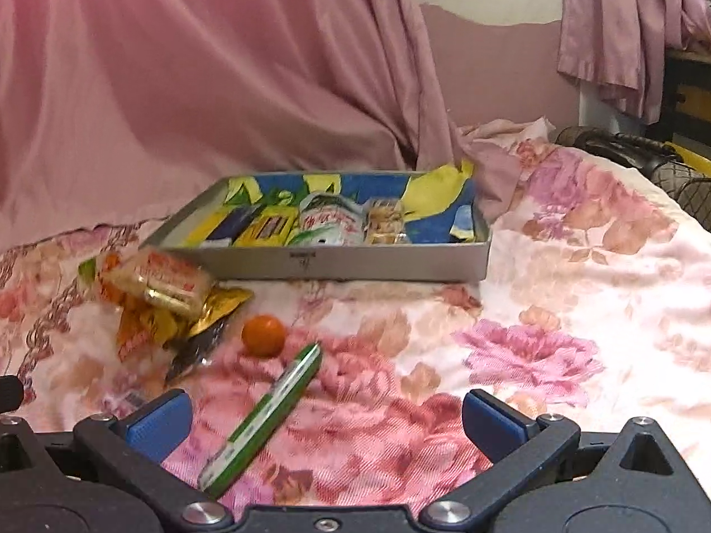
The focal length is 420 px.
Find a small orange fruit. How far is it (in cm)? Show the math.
Position in the image: (263, 335)
Edge pixels: (259, 358), (268, 314)
Size in the image = sqrt((268 - 259)^2 + (358 - 314)^2) = 45 px
True size: about 3.4 cm
Depth = focal length * true size / size in the image = 420 * 3.4 / 45 = 31.7 cm
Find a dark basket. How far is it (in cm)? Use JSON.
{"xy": [657, 169], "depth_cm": 43.7}
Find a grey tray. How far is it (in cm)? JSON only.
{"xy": [366, 264], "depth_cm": 36.6}
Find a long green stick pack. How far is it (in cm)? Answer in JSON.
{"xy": [267, 418], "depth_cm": 25.3}
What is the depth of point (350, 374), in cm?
29.0
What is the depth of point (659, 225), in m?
0.329
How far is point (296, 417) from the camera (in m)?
0.266
